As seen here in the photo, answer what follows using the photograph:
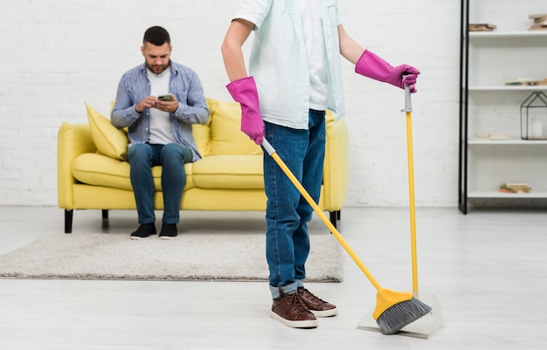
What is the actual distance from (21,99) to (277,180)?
3488 millimetres

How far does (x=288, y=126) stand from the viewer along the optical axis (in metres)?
2.21

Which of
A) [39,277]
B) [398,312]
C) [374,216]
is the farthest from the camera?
[374,216]

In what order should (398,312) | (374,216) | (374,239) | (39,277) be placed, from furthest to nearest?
1. (374,216)
2. (374,239)
3. (39,277)
4. (398,312)

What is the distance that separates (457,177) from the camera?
4.99 meters

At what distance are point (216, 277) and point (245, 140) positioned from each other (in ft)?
5.19

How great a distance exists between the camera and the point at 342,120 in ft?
14.3

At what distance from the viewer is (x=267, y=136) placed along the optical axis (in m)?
2.27

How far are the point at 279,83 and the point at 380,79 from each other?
38cm

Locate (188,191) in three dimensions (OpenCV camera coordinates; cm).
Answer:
(-46, 9, 394)

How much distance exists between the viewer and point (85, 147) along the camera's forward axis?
13.7ft

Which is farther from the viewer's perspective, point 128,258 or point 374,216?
point 374,216

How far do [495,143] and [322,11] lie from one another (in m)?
2.74

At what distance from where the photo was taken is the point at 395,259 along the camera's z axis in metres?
3.28

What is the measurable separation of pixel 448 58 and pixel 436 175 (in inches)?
31.3

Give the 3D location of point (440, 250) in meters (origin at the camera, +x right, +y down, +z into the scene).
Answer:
(0.79, 0.36, 3.48)

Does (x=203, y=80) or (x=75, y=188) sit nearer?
(x=75, y=188)

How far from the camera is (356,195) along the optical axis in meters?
5.05

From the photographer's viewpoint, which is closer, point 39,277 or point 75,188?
point 39,277

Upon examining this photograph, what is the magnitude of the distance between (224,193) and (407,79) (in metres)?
1.80

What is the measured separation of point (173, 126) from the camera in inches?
158

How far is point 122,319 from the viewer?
2377mm

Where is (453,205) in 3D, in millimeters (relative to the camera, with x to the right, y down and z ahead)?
(1225, 209, 5008)
